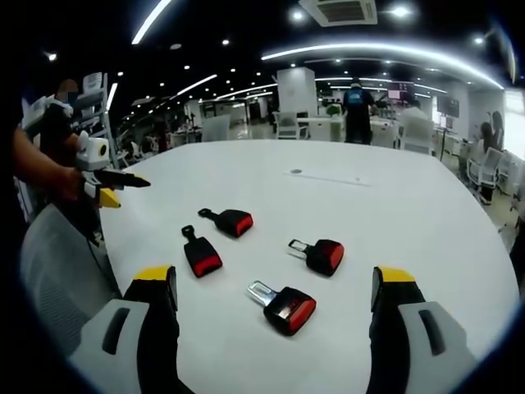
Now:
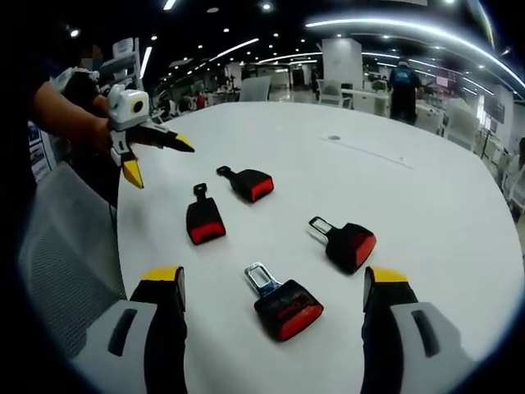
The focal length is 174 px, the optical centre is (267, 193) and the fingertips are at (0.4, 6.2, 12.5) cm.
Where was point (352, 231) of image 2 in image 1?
[323, 245]
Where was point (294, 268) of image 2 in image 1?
[284, 280]
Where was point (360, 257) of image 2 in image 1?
[334, 262]
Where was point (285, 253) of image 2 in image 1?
[275, 270]
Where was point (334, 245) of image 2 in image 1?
[311, 258]
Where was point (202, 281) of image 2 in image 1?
[212, 305]
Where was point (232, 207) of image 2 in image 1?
[221, 243]
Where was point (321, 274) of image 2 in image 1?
[306, 280]
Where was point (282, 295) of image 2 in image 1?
[283, 299]
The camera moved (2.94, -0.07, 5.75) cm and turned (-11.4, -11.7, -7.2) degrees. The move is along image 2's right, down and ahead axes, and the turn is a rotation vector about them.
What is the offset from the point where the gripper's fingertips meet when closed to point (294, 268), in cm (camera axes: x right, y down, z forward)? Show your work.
In image 1: (284, 280)
Lens distortion: too large to triangulate
Depth ≈ 18.5 cm
Right of the camera ≈ 3.2 cm
Down from the camera ≈ 8.7 cm
From the fingertips = (right, down, depth) - fingertips = (3.2, 8.7, 18.5) - (0.4, 6.2, 12.5) = (2.8, 2.5, 6.0) cm
Between the fingers? no
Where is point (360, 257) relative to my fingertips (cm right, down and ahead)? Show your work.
In image 1: (334, 262)
Lens distortion: too large to triangulate
Depth ≈ 16.0 cm
Right of the camera ≈ 10.1 cm
Down from the camera ≈ 7.0 cm
From the fingertips = (right, down, depth) - fingertips = (10.1, 7.0, 16.0) - (0.4, 6.2, 12.5) = (9.7, 0.8, 3.5) cm
Between the fingers? no
